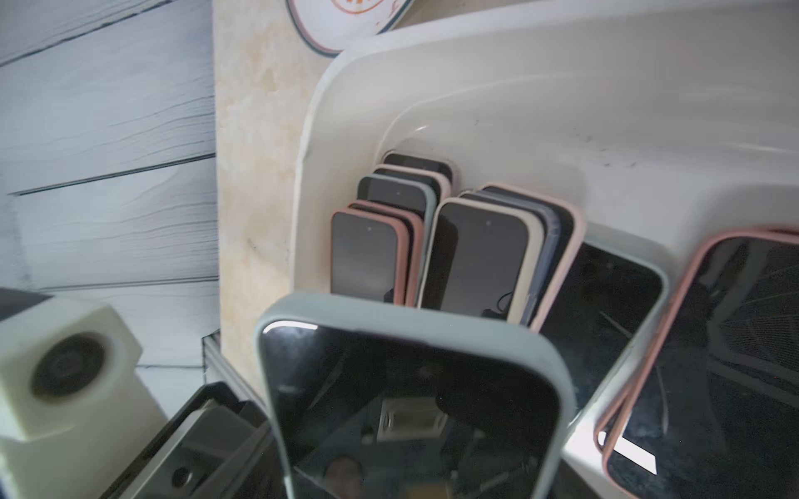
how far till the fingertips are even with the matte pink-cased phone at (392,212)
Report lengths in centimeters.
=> 12.6
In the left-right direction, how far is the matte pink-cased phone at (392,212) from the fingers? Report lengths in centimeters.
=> 0.3 left
